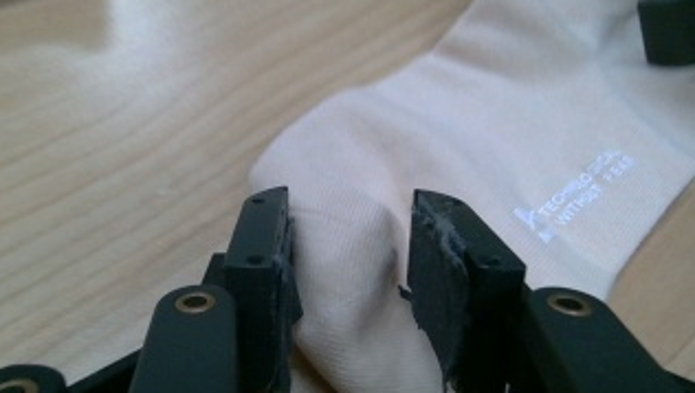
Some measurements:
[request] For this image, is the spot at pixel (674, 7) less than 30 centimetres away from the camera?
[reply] yep
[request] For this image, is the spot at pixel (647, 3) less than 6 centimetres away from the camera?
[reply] nope
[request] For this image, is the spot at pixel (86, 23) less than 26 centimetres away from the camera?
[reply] yep
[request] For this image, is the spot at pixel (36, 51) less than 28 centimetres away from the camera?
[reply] yep
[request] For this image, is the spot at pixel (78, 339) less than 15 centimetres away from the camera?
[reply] yep
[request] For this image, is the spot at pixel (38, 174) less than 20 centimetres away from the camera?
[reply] yep
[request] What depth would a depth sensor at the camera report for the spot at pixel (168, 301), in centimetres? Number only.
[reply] 6.8
